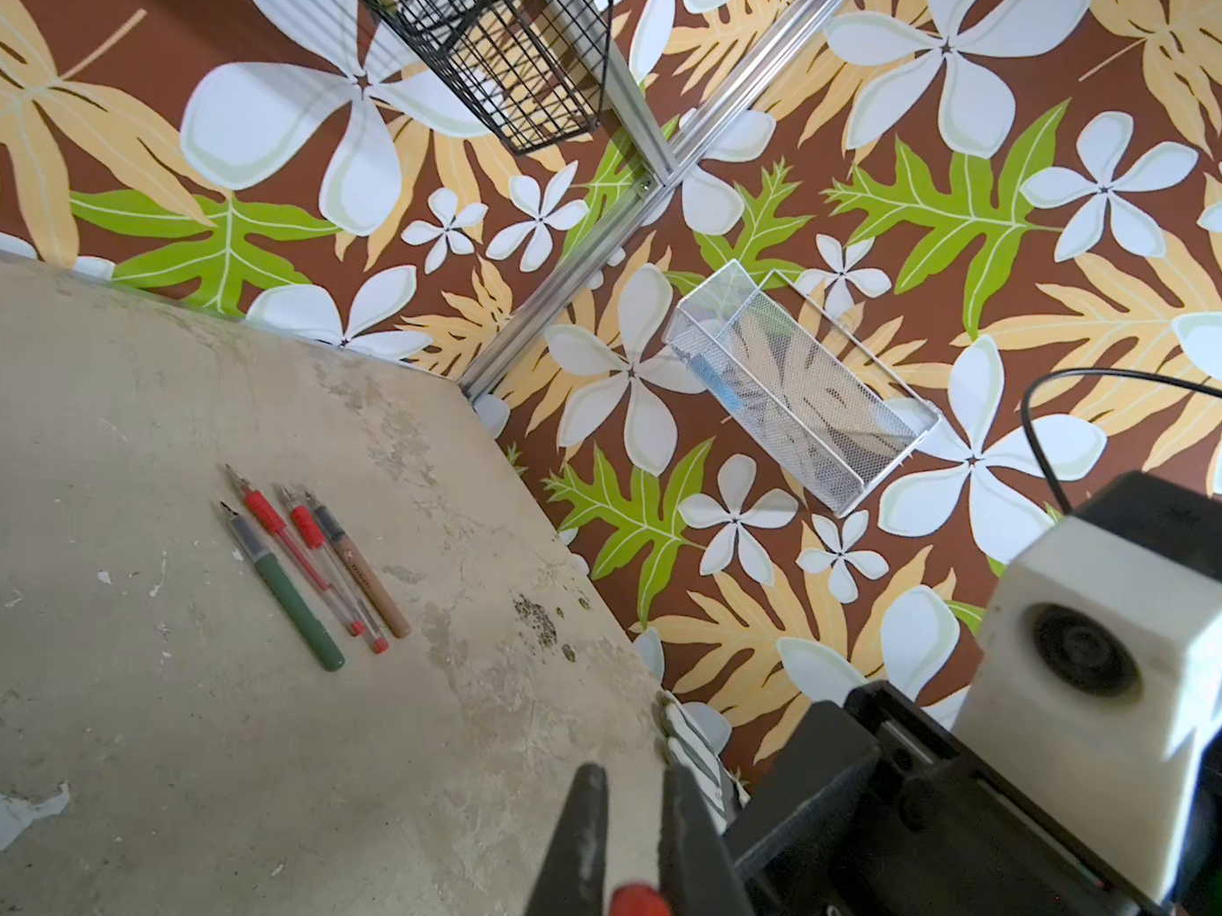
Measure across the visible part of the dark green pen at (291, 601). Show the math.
Physical span ~ 12.3 cm
Edges: (224, 503), (338, 668)
Apparent span = sqrt((338 - 224)**2 + (668 - 503)**2) = 201 px
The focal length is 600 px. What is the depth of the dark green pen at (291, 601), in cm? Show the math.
Depth = focal length * physical span / apparent span = 600 * 12.3 / 201 = 36.7 cm
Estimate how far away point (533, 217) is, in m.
0.718
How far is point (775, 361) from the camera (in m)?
0.728
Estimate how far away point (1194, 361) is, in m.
0.577
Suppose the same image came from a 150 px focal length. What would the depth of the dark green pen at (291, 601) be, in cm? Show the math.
Depth = focal length * physical span / apparent span = 150 * 12.3 / 201 = 9.2 cm
